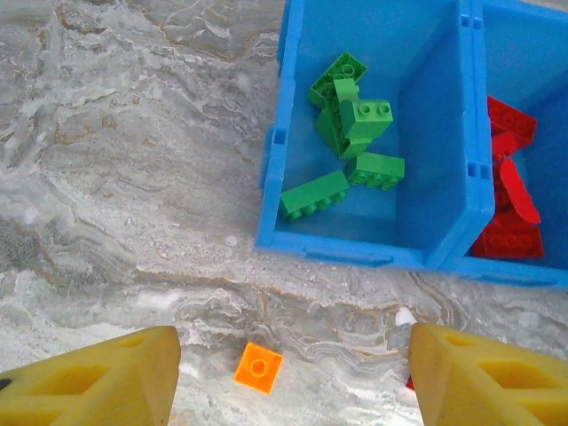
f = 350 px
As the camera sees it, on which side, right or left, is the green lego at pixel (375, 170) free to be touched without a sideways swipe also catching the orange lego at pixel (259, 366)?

Right

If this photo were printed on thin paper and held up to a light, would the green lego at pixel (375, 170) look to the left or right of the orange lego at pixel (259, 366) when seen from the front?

Right

